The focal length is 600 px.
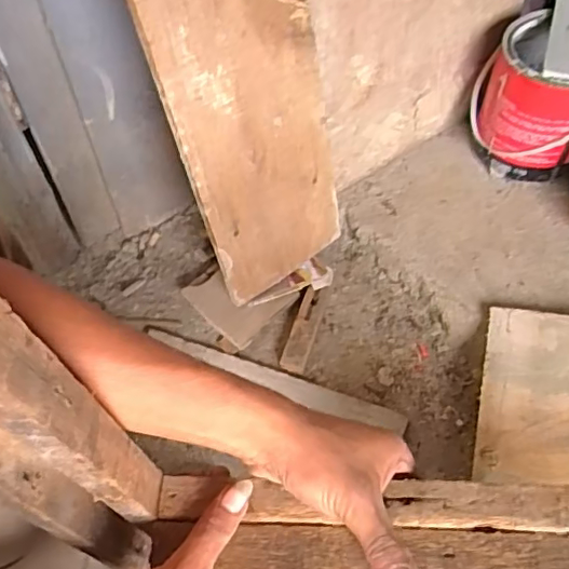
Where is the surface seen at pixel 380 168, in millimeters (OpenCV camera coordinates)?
(137, -163, 906)

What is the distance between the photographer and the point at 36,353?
0.787 feet

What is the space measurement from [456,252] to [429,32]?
276 mm

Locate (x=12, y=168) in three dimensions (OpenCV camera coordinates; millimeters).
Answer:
(-315, -131, 699)

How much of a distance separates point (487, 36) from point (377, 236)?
1.033ft

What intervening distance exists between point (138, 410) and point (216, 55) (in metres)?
0.391

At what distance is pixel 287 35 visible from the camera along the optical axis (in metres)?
0.630

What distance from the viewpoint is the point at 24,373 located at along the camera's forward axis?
230mm

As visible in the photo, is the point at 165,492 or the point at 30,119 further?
the point at 30,119

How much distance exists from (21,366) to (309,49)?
0.524 metres

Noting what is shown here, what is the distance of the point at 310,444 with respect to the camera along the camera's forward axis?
342mm

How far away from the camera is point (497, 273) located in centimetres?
79.0

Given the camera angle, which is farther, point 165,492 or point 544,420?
point 544,420

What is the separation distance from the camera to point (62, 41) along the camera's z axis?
65.2cm

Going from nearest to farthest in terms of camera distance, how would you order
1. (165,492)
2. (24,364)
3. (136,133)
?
(24,364), (165,492), (136,133)

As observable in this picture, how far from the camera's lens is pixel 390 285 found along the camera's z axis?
829 millimetres

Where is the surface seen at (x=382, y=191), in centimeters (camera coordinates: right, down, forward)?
(13.8, -12.8, 88.6)

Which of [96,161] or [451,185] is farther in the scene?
[451,185]

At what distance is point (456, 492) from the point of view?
0.349m

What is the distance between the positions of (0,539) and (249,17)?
0.499m

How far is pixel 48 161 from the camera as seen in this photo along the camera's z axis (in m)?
0.762

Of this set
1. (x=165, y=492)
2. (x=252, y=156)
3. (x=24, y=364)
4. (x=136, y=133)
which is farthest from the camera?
(x=136, y=133)

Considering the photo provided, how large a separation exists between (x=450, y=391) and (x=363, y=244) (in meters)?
0.235
